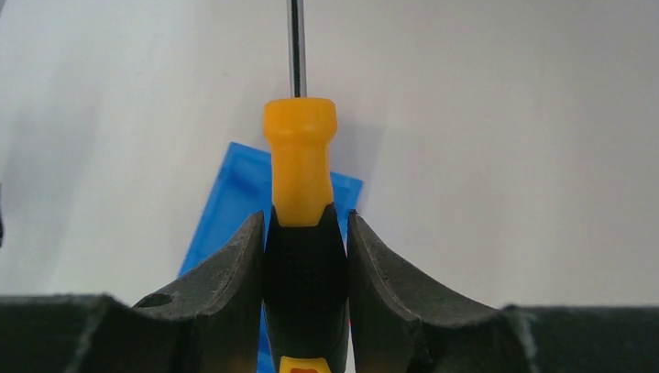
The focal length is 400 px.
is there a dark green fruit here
No

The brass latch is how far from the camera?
Brass latch not found

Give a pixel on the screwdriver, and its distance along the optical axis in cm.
(300,189), 12.5 cm

